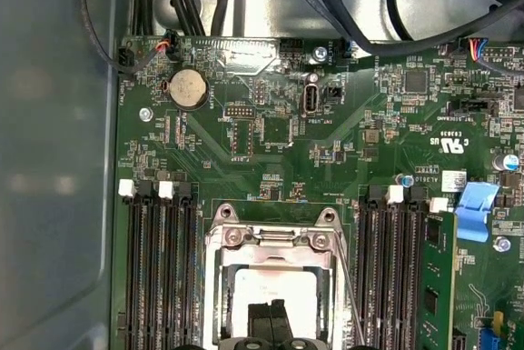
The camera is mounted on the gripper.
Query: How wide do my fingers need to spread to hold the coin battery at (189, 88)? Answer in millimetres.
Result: Approx. 21 mm.
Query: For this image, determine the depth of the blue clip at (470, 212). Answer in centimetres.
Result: Approx. 18.8 cm.
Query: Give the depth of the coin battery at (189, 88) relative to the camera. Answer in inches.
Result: Approx. 7.6 in.
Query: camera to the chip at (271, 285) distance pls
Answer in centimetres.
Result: Approx. 18.8 cm.
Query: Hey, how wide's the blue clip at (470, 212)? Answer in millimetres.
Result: Approx. 17 mm.
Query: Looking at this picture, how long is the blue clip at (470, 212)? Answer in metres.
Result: Approx. 0.031 m.
